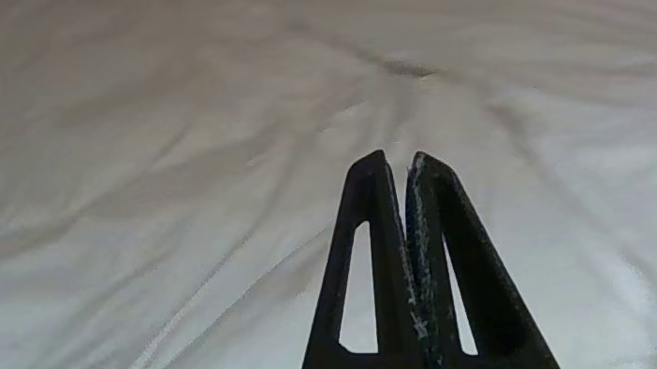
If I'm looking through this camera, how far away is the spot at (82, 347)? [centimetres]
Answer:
54.1 centimetres.
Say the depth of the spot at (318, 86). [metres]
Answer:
0.879 metres.
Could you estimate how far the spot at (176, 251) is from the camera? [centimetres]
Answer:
61.2 centimetres.
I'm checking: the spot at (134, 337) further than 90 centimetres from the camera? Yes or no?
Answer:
No.
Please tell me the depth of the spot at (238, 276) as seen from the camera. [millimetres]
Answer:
562 millimetres.
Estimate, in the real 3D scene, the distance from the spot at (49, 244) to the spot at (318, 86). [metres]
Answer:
0.419 metres.
